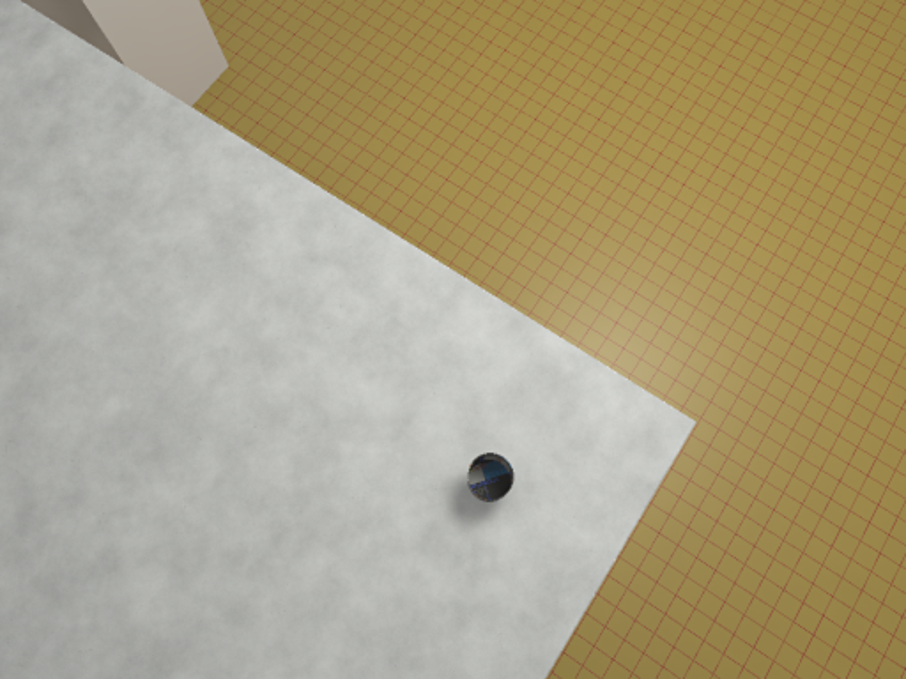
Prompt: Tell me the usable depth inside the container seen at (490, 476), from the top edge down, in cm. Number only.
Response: 3.9

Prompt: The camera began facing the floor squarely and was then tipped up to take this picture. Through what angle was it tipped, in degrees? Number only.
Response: 18

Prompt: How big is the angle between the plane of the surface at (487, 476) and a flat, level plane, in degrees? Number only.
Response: 0

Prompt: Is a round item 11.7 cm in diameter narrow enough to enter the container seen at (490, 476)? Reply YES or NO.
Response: NO

